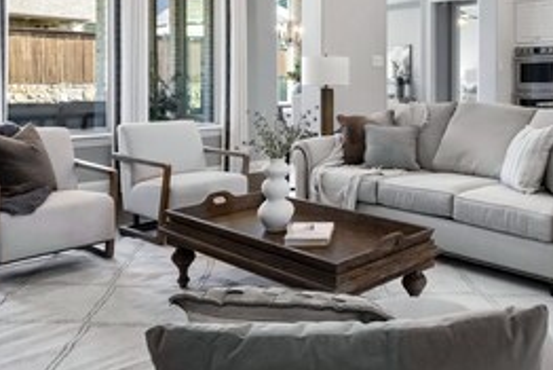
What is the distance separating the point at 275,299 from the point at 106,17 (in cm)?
567

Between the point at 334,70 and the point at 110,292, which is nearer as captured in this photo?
the point at 110,292

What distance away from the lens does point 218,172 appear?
5.04 meters

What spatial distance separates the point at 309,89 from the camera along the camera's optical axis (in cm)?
597

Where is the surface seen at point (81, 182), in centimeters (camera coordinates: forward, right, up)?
(641, -177, 8)

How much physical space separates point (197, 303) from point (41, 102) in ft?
17.8

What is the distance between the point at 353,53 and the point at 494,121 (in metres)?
2.22

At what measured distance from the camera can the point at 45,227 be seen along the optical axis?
3.93m

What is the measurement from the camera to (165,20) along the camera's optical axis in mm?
6686

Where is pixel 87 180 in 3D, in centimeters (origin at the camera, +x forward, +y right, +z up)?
(644, -173, 10)

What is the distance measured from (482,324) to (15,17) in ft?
19.2

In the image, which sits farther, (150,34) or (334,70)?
(150,34)

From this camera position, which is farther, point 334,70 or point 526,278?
point 334,70

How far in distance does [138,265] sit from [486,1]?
5742 millimetres

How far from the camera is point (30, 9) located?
19.5 ft

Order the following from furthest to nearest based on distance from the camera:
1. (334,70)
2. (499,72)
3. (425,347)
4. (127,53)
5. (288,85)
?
(288,85) → (499,72) → (127,53) → (334,70) → (425,347)

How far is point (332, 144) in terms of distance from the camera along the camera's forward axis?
4.70 meters

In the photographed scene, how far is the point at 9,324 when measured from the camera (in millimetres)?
3341

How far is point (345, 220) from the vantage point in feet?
10.8

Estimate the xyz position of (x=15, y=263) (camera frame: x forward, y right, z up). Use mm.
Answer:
(4254, -1505, -424)

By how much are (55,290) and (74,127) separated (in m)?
2.90

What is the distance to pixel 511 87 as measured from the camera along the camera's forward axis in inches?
303

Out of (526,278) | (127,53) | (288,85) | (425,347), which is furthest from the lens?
(288,85)
